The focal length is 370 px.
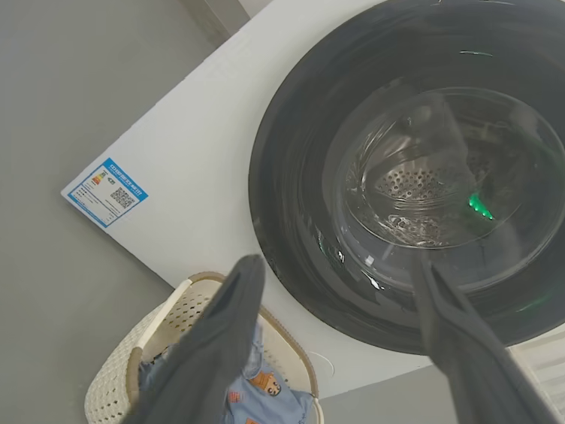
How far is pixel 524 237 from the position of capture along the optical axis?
456 mm

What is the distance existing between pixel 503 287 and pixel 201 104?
17.66 inches

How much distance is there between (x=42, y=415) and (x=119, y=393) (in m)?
0.102

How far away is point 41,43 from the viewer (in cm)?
69.3

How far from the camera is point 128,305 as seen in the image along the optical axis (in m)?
0.590

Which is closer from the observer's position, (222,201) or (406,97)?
(406,97)

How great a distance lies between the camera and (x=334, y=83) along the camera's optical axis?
362 mm

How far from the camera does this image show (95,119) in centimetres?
70.5

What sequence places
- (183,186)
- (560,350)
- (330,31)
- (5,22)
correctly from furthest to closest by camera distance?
(560,350)
(5,22)
(183,186)
(330,31)

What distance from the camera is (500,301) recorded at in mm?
472

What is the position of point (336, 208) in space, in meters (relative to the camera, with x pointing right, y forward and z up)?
(0.071, 0.496, 0.004)

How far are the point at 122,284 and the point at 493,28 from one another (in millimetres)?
581

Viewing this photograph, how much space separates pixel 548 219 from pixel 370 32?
323 mm

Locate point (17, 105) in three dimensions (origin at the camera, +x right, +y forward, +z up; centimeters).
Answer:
(-39.1, 60.6, 15.9)

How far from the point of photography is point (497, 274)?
47.7 centimetres

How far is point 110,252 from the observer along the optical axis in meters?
0.607

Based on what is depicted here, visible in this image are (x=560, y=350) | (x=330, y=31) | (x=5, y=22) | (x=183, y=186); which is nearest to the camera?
(x=330, y=31)

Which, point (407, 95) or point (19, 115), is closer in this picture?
point (407, 95)

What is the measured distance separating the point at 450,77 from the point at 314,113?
14.6 centimetres

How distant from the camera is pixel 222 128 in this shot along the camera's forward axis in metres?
0.445

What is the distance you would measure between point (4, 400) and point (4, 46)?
1.706ft

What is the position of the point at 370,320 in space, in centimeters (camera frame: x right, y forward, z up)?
(12.5, 52.8, -15.6)
